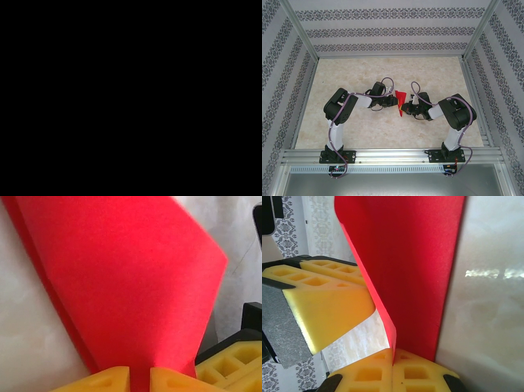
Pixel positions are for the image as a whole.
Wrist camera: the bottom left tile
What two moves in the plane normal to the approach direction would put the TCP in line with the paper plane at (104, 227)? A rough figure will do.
Left 0.01 m; up 0.05 m

